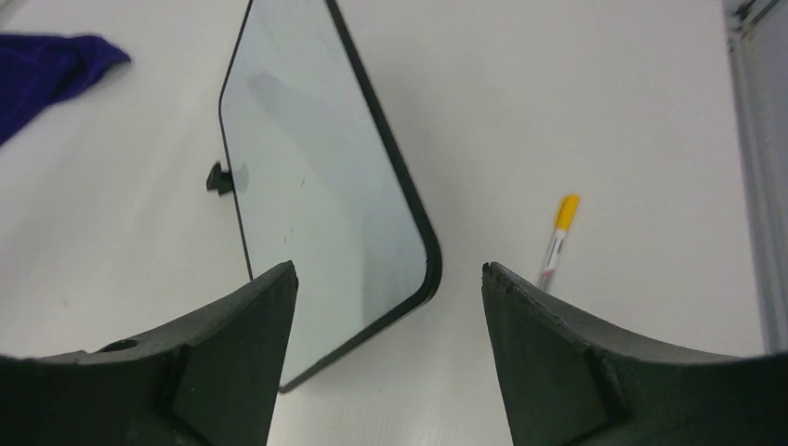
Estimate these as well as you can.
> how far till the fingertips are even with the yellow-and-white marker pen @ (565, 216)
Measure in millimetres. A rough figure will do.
The yellow-and-white marker pen @ (565, 216) is 170 millimeters ahead.
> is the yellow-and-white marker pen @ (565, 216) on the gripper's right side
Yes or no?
yes
